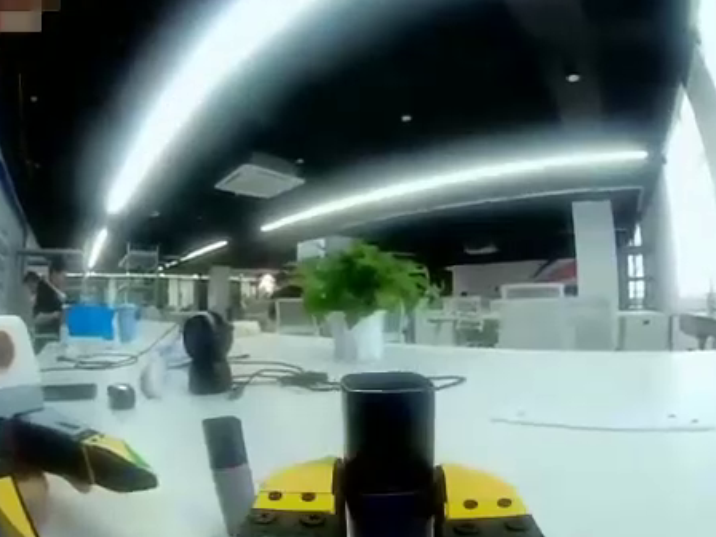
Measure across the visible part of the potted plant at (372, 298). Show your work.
Physical span ≈ 31.7 cm
Endpoints: (317, 318), (427, 279)
Apparent span = √((427 - 317)² + (318 - 279)²) = 117 px
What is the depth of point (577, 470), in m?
0.25
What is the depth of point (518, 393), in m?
0.52
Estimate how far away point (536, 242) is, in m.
4.95
